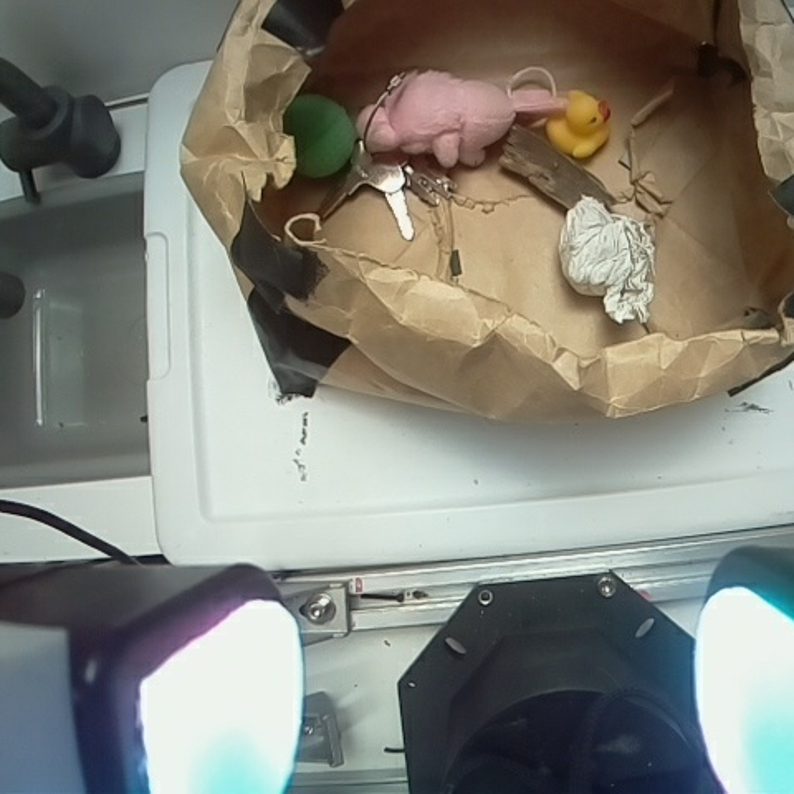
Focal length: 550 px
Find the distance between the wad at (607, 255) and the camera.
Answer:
about 10 inches
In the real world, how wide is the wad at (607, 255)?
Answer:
about 2 inches
